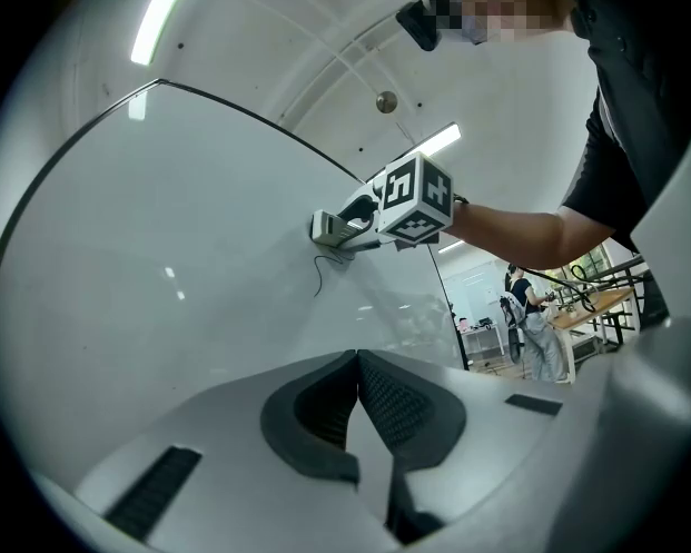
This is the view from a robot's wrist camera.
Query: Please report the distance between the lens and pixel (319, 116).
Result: It's about 5.1 feet away.
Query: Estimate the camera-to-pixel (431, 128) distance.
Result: The camera is 5.9 feet from pixel (431, 128).
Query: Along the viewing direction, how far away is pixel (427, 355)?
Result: Approximately 1.4 feet.
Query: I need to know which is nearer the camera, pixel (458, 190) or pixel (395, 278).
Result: Pixel (395, 278), I think.
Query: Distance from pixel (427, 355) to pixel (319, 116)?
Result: Roughly 8.2 feet.
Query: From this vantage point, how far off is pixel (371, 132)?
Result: Roughly 6.1 feet from the viewpoint.
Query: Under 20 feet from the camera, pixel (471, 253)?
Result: Yes
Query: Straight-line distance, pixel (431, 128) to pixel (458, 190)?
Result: That's roughly 6.0 feet.
